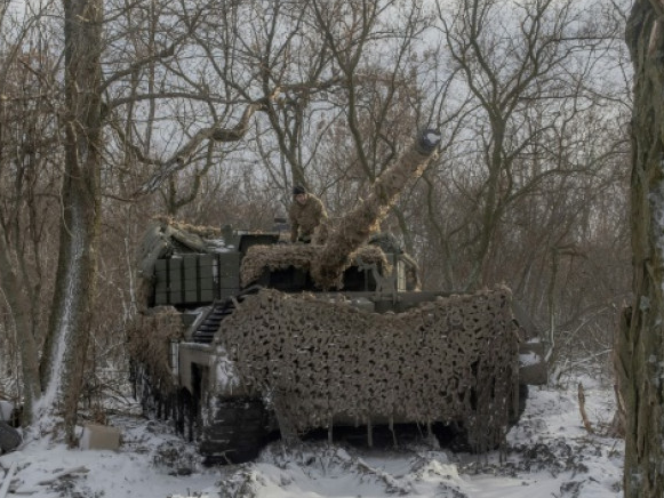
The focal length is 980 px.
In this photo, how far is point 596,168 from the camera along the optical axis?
17.6 meters

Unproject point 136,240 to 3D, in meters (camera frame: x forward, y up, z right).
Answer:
(19.02, 0.17, -3.81)

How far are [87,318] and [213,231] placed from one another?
138 inches

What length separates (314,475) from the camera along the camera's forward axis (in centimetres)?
756

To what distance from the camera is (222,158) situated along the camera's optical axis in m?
13.3

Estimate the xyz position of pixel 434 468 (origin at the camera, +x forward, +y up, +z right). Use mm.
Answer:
(7334, -1639, 766)

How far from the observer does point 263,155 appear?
797 inches

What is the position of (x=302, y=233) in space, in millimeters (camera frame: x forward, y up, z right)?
(10323, 163, -314)

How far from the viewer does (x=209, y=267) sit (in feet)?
34.1

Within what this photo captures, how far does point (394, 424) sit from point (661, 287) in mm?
6256

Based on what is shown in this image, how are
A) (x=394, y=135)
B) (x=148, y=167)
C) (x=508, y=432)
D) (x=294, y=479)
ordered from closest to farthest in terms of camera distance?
(x=294, y=479)
(x=508, y=432)
(x=148, y=167)
(x=394, y=135)

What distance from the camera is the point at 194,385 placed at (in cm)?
862

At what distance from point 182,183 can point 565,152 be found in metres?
9.89

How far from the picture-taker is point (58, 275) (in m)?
9.70

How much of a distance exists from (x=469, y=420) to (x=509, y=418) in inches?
15.8

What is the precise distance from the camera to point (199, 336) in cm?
852

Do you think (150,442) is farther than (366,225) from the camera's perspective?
Yes

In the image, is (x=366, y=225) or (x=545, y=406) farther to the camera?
(x=545, y=406)

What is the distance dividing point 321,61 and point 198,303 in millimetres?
6716

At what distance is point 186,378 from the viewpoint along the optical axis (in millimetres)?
8730

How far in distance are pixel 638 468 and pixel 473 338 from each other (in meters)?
5.04

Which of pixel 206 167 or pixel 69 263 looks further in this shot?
pixel 206 167

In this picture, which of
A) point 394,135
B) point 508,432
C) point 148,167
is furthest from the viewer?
point 394,135
